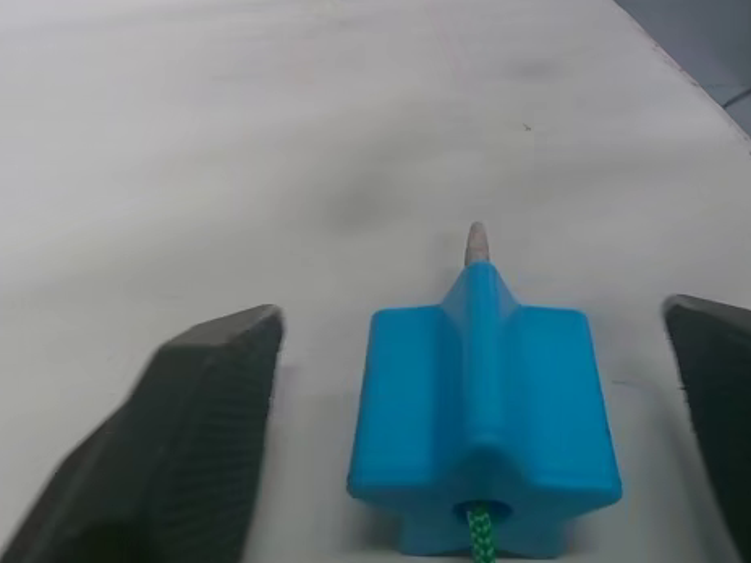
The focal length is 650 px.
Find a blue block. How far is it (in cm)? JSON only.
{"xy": [483, 418], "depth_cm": 7.2}
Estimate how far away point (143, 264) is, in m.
0.133
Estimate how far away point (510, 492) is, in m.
0.075
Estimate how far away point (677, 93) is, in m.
0.172
